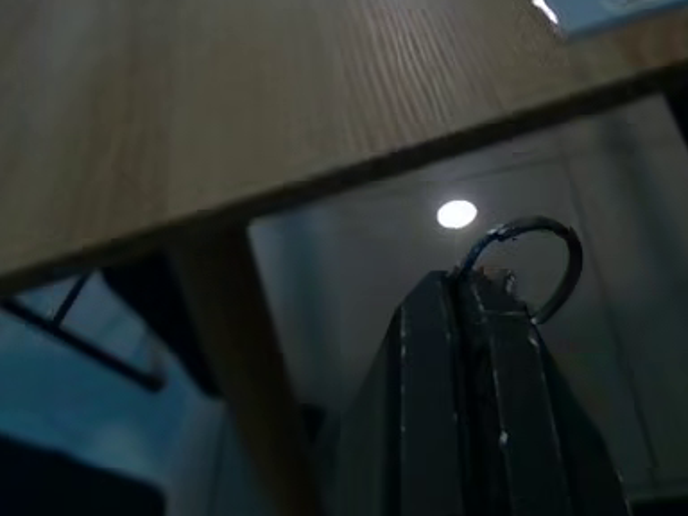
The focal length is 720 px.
> Depth to the point at (165, 221), please.
The point at (165, 221) sits about 0.264 m away.
> For this image, determine the depth of the point at (545, 441).
About 0.072 m from the camera.
> please estimate depth for the point at (541, 423)
Estimated at 0.073 m.
> Please tell me the depth of the point at (255, 126) as seen from the camera.
Close to 0.286 m.
> What is the direct line distance between the point at (181, 194) and the point at (255, 126)?
About 0.040 m.
